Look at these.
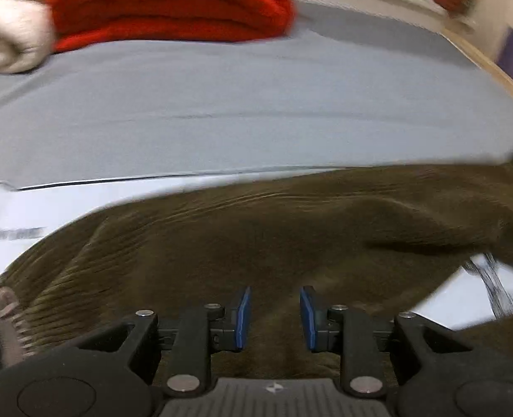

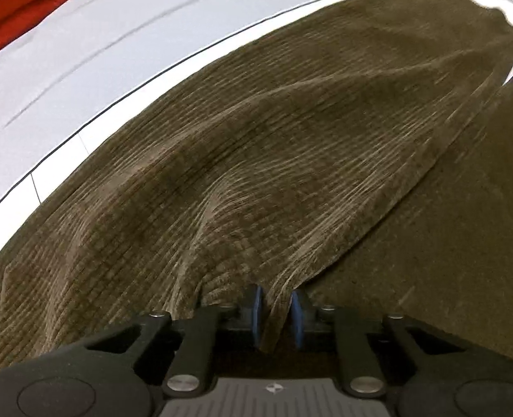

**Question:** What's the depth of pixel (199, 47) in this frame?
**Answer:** 11.6 inches.

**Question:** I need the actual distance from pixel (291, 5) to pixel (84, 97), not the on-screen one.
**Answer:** 10.3 inches.

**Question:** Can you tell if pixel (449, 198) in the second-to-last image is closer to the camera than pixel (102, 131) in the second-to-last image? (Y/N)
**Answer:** Y.

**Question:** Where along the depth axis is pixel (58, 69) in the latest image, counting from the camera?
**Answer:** 12.4 inches.

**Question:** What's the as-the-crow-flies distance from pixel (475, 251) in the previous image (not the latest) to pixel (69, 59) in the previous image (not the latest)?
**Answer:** 32.7 inches.

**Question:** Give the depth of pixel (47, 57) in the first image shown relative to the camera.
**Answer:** 22.0 inches.

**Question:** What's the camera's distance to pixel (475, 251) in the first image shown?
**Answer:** 11.9 inches.

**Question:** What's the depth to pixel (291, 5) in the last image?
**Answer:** 12.6 inches.

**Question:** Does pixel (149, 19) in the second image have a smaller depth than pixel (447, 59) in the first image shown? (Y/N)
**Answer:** Y.

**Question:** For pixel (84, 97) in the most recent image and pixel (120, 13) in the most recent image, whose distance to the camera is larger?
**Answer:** Pixel (120, 13) in the most recent image.

